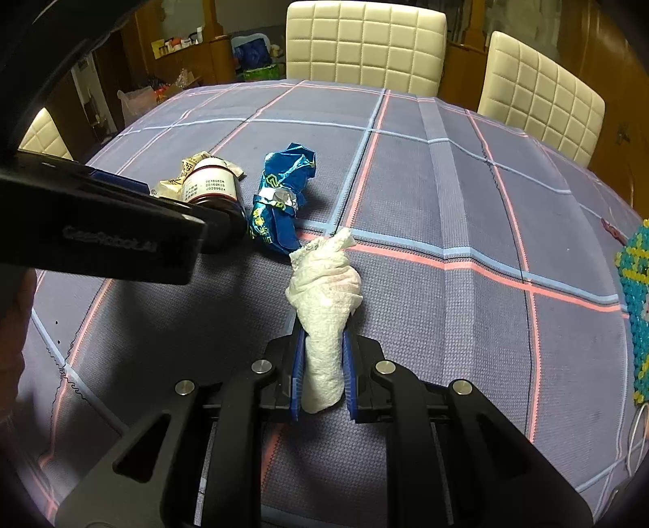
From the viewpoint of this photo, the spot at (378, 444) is 9.3 centimetres away.
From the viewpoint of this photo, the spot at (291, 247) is 14.8 centimetres away.
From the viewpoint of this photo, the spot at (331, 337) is 9.7 centimetres away.
